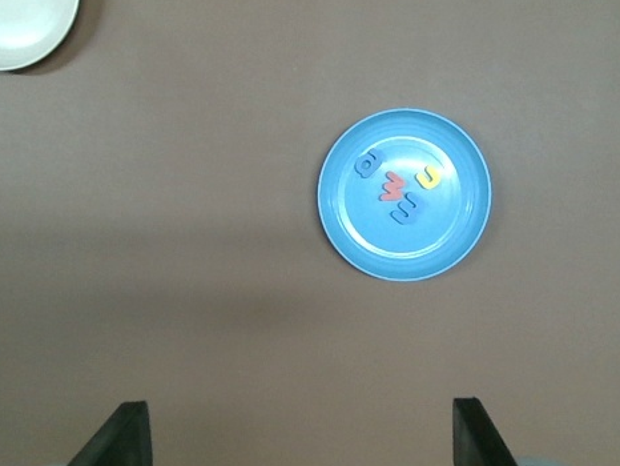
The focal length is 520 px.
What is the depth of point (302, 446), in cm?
64.3
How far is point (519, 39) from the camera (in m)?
0.59
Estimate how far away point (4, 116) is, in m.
0.62
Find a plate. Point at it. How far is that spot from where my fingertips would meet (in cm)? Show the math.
Where the fingertips would meet: at (303, 406), depth: about 16.4 cm
Plate: at (403, 177), depth: about 60.4 cm
Forward = object depth - fingertip depth = 60.4 - 16.4 = 44.0 cm
Right of the fingertips: about 8.9 cm
Down from the fingertips: about -10.8 cm
Straight-line distance = sqrt(forward^2 + right^2 + down^2) = sqrt(44.0^2 + 8.9^2 + (-10.8)^2) = 46.2 cm
